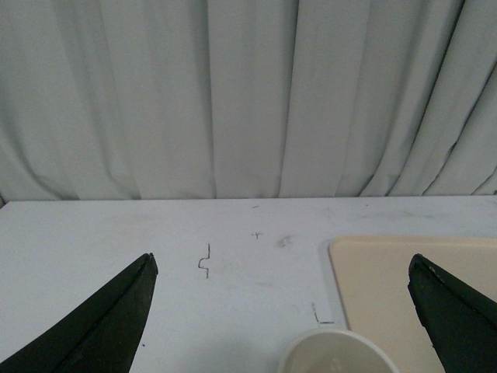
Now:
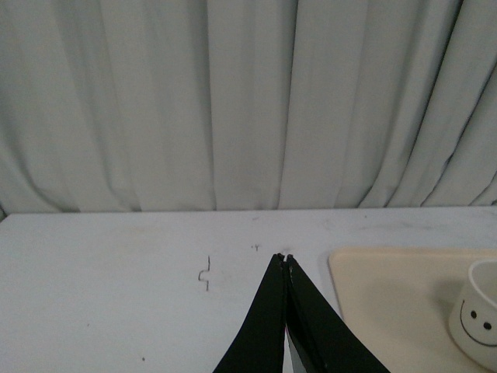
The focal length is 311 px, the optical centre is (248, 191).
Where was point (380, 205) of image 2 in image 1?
[382, 194]
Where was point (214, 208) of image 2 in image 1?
[214, 196]
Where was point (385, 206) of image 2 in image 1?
[387, 194]
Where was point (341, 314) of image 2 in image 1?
[341, 302]
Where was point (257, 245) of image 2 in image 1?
[257, 233]
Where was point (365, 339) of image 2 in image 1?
[365, 326]
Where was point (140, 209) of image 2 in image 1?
[140, 197]
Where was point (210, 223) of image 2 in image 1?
[210, 211]
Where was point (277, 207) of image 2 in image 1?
[278, 195]
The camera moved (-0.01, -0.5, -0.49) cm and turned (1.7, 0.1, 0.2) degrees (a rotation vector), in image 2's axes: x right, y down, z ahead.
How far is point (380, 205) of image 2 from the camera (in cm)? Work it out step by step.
Match in image 1: (382, 194)
Lens distortion: small
Without the rotation = (382, 194) rotated by (-1.7, -0.1, -0.2) degrees = (381, 203)
Disparity in y = 203 - 205 = -2 px, too small to triangulate
Depth by eye ≈ 62.2 cm
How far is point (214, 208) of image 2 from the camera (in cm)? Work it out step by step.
Match in image 1: (214, 196)
Lens distortion: small
Without the rotation = (214, 196) rotated by (-1.7, -0.1, -0.2) degrees = (213, 205)
Disparity in y = 205 - 208 = -3 px, too small to triangulate
Depth by eye ≈ 60.4 cm
